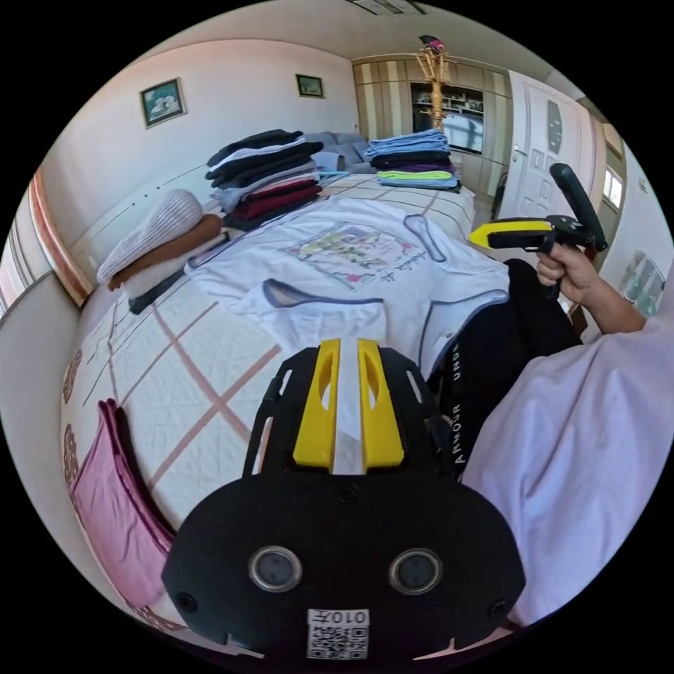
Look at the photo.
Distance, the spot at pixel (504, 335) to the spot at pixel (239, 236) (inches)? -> Close to 30.7 in.
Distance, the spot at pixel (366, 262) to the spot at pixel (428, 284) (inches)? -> Close to 5.0 in.
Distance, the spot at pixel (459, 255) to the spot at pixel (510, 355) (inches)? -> Close to 10.7 in.
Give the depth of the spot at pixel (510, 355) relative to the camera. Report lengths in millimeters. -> Looks like 239 mm.
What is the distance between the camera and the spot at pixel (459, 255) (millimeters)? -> Close to 387 mm.
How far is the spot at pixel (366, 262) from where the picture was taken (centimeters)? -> Roughly 36.0 cm.
